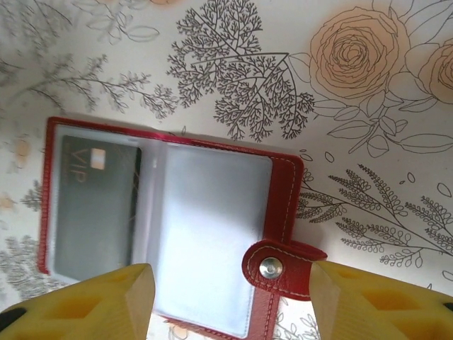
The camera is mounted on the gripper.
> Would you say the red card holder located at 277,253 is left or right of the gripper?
right
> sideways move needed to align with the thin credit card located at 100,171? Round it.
left by 7 cm
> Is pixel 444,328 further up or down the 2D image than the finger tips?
down
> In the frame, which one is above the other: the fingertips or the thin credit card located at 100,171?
the thin credit card located at 100,171
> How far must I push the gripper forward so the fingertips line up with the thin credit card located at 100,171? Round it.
7 cm
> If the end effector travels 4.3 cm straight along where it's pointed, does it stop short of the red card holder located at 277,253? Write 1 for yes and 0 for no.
0
